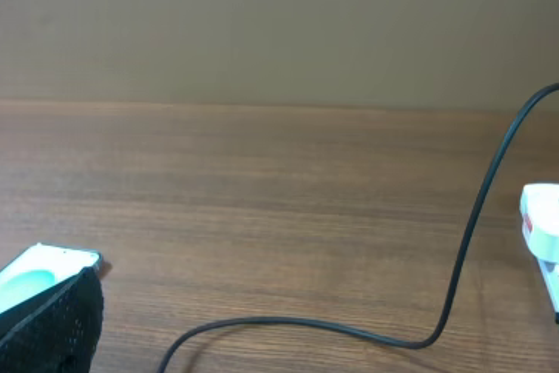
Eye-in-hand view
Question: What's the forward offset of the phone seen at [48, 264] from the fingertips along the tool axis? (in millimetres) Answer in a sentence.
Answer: Moving straight along its axis, the tool tip reaches the level of the phone seen at [48, 264] after 215 mm.

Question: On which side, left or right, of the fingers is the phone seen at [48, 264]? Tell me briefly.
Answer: The phone seen at [48, 264] lies to the gripper's left.

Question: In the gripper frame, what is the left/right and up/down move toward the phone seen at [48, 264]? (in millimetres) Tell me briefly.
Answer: Move 221 mm to the left and 180 mm down.

